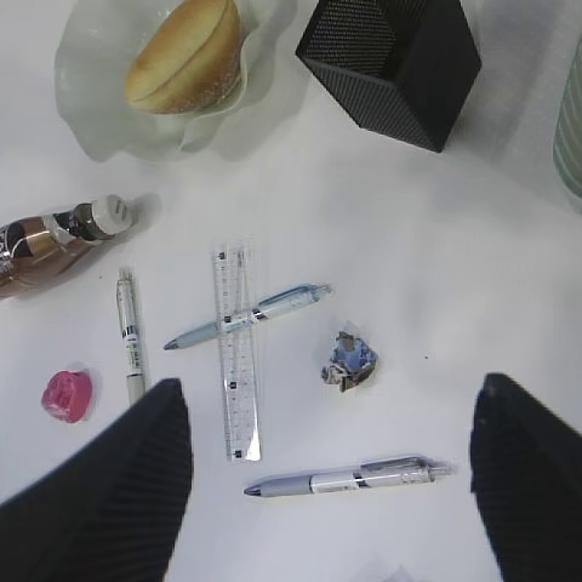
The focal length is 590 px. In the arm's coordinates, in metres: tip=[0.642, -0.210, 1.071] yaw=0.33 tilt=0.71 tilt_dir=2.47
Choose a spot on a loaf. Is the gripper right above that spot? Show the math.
Loaf: pixel (186, 72)
Where the gripper would land: (505, 368)
Offset right in the picture ≈ -0.229 m
Offset up in the picture ≈ 0.233 m
Picture right, in the arm's axes = (cos(yaw), sin(yaw)) = (cos(0.33), sin(0.33)) = (0.946, 0.324)
Picture up, in the arm's axes = (-sin(yaw), cos(yaw)) = (-0.324, 0.946)
Move = offset right · picture right + offset up · picture up = -0.229 · (0.946, 0.324) + 0.233 · (-0.324, 0.946) = (-0.292, 0.146) m
New position = tip + move = (0.642, -0.210) + (-0.292, 0.146) = (0.350, -0.064) m
Distance to move = √((-0.292)² + 0.146²) = 0.326 m
Lined up (within 0.02 m)? 0.326 ≥ 0.02, so no
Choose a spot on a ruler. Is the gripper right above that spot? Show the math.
Ruler: pixel (230, 257)
Where the gripper would land: (505, 368)
Offset right in the picture ≈ -0.211 m
Offset up in the picture ≈ 0.089 m
Picture right, in the arm's axes = (cos(yaw), sin(yaw)) = (cos(0.33), sin(0.33)) = (0.946, 0.324)
Picture up, in the arm's axes = (-sin(yaw), cos(yaw)) = (-0.324, 0.946)
Move = offset right · picture right + offset up · picture up = -0.211 · (0.946, 0.324) + 0.089 · (-0.324, 0.946) = (-0.228, 0.016) m
New position = tip + move = (0.642, -0.210) + (-0.228, 0.016) = (0.414, -0.194) m
Distance to move = √((-0.228)² + 0.016²) = 0.229 m
Lined up (within 0.02 m)? 0.229 ≥ 0.02, so no
